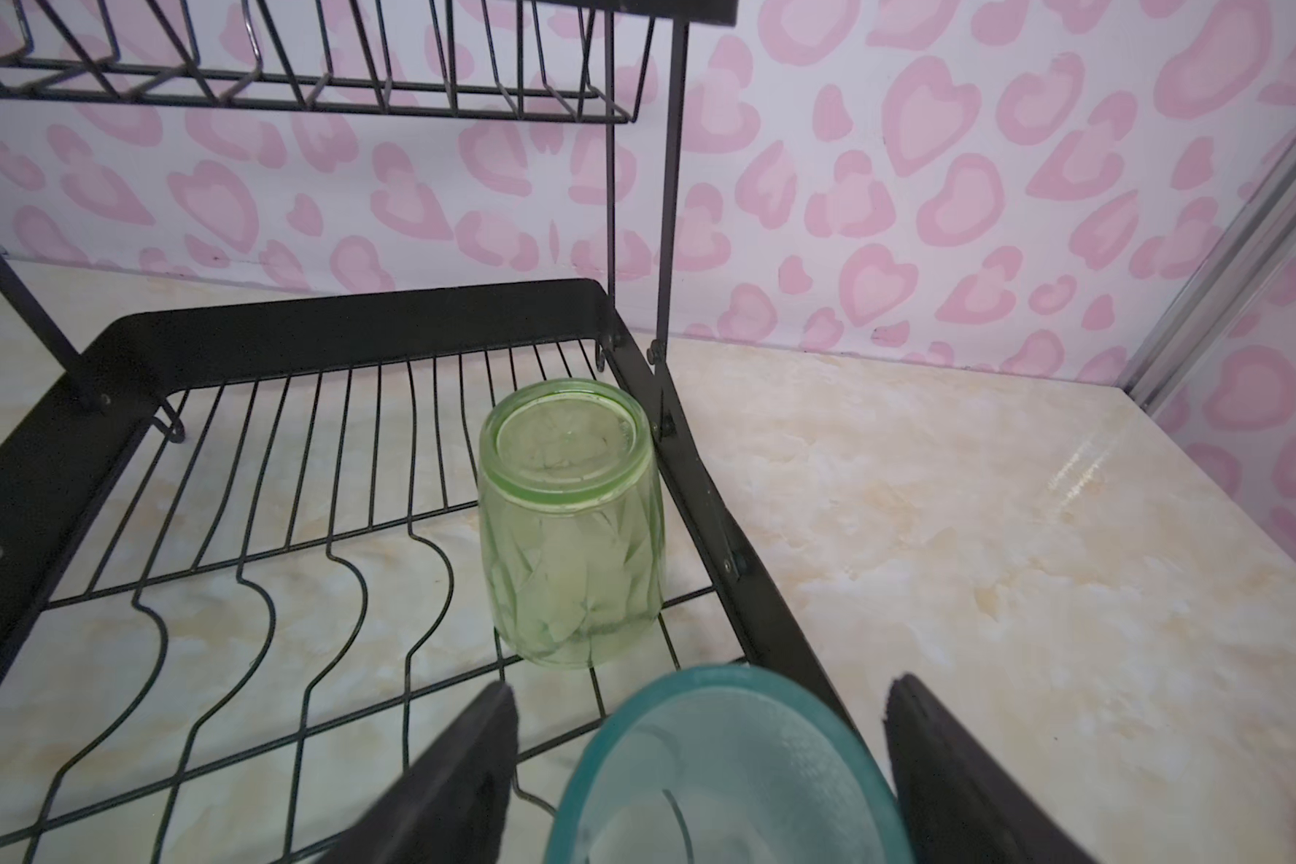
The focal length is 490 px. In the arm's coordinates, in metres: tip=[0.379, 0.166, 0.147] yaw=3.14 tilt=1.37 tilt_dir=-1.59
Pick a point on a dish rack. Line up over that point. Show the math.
Dish rack: at (201, 403)
Going straight down, the gripper lands: below the image
Offset right in the image ≈ -0.323 m
Offset up in the image ≈ 0.218 m
Image right, in the arm's axes = (cos(yaw), sin(yaw)) = (cos(3.14), sin(3.14)) = (-1.000, 0.002)
Image up, in the arm's axes = (-sin(yaw), cos(yaw)) = (-0.002, -1.000)
Move = offset right × image right + offset up × image up = -0.323 × (-1.000, 0.002) + 0.218 × (-0.002, -1.000) = (0.323, -0.219) m
Target = tip + move = (0.379, 0.166) + (0.323, -0.219) = (0.702, -0.053) m
Distance to move = √(0.323² + (-0.219)²) = 0.390 m
Already lined up (within 0.02 m)? 0.390 ≥ 0.02, so no
